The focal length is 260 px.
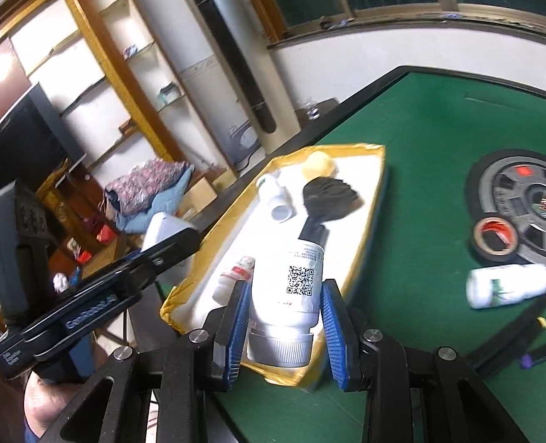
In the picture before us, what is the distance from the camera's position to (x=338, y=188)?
27.4cm

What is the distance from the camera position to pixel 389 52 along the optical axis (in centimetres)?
106.5

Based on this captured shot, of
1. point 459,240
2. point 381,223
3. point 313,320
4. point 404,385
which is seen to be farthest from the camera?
point 381,223

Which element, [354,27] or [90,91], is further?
[90,91]

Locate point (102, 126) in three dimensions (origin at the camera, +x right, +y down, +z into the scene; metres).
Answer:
(-1.203, -0.667, 1.419)

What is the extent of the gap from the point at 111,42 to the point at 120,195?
1.064 metres

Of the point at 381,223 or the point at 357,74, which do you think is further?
the point at 357,74

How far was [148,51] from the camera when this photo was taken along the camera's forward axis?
4.490 ft

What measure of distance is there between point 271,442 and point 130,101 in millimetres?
1883

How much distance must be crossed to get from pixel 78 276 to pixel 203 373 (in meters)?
1.529

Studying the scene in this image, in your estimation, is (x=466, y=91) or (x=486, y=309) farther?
(x=466, y=91)

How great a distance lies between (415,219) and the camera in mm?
239

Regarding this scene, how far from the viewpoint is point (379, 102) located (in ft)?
1.513

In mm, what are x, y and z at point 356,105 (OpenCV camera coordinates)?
(172, -242, 472)

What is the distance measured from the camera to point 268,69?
1.566 m

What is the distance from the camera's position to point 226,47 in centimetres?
137.4

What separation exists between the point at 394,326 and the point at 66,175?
1434 millimetres

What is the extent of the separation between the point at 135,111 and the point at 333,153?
5.510 feet

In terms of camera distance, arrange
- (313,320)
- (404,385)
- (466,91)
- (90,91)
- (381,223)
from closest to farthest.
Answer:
(404,385)
(313,320)
(381,223)
(466,91)
(90,91)

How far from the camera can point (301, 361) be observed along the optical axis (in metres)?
0.099

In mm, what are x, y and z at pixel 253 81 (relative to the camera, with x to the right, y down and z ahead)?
(-138, -959, 1555)

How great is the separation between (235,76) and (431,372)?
6.035 feet

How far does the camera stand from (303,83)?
1.738 metres
